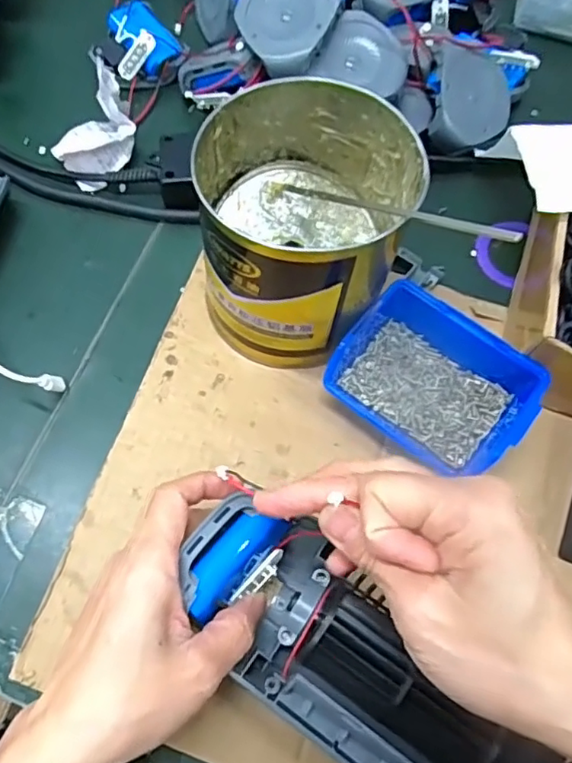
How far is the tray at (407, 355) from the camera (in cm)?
36.1
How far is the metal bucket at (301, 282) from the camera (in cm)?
35.8
